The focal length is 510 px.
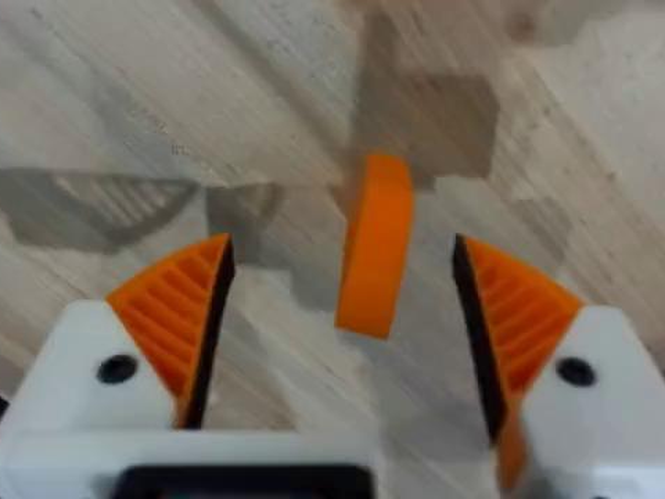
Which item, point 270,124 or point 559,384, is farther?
point 270,124

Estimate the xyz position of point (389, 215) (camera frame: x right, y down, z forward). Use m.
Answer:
(0.021, -0.013, 0.187)

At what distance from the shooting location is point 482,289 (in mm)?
176

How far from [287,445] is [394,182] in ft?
0.40

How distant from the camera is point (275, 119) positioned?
23.5 centimetres

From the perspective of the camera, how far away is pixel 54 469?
117 mm

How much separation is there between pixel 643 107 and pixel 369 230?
0.14 meters

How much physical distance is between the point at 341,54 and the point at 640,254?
0.18m

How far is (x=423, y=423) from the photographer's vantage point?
307mm

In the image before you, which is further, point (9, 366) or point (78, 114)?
point (9, 366)

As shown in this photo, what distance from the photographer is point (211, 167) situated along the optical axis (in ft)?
0.81

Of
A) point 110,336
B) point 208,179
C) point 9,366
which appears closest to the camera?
point 110,336

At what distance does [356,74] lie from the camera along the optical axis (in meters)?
0.22

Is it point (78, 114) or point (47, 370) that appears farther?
point (78, 114)

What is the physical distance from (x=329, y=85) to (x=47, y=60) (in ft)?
0.42

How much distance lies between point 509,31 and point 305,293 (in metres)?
0.16

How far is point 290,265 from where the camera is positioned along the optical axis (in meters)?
0.27

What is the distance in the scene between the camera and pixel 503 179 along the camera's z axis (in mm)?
240

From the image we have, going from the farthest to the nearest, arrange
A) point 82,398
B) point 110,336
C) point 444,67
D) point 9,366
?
point 9,366 → point 444,67 → point 110,336 → point 82,398

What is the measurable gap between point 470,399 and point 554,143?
0.15m

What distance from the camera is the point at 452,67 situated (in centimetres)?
22.0

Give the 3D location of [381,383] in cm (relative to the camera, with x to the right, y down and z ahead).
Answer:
(2.9, 7.8, 29.6)

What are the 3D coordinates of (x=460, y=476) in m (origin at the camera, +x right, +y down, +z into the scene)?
(0.082, 0.145, 0.324)
